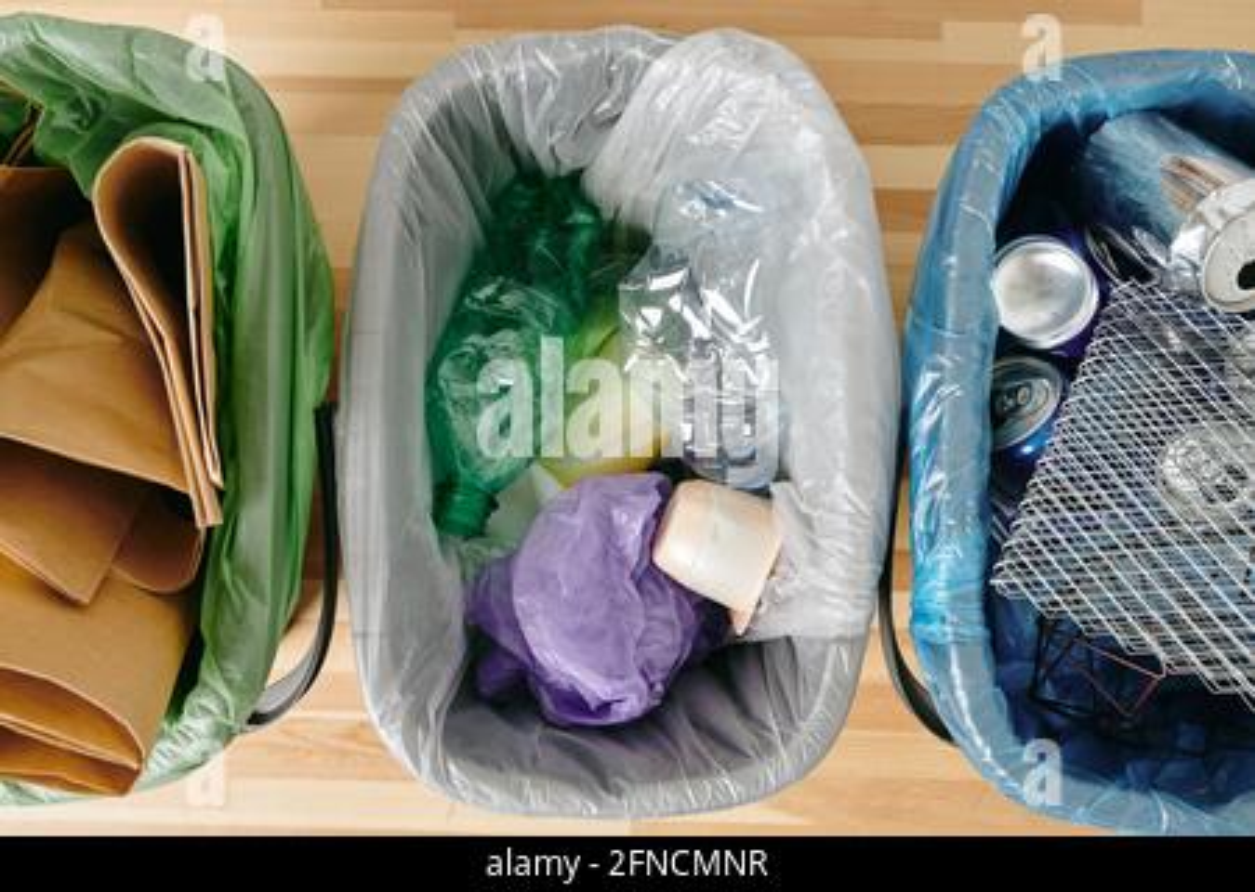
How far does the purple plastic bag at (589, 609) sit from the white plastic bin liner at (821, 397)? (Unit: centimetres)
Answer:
18 cm
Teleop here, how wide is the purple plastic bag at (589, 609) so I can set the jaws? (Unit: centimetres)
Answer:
15 cm
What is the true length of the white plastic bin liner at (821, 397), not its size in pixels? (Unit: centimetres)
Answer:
44 cm
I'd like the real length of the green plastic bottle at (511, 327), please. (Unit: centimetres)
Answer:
23 cm
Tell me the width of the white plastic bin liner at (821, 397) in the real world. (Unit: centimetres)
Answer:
31 cm
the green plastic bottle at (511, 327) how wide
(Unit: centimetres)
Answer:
8 cm
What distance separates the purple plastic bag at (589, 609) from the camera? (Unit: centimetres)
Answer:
107 cm
